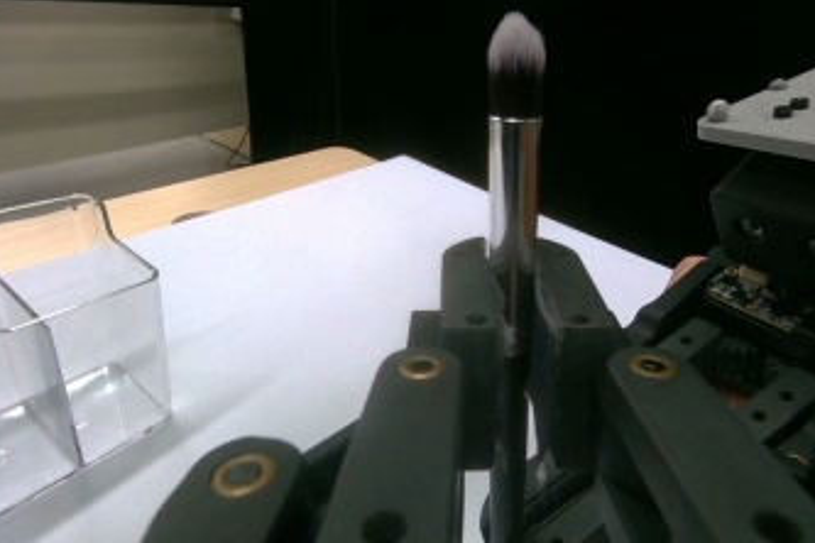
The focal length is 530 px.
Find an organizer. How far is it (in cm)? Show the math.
Pixel: (52, 390)
Edges: (53, 199), (53, 483)
Size in the image = 483 − 199 = 284 px
True size ≈ 12.0 cm
Distance from the camera = focal length × true size / size in the image = 530 × 12.0 / 284 = 22.4 cm
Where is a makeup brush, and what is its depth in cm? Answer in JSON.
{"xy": [510, 226], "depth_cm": 9.1}
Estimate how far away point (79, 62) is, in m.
1.297
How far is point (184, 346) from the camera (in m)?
0.308
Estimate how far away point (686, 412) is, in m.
0.061
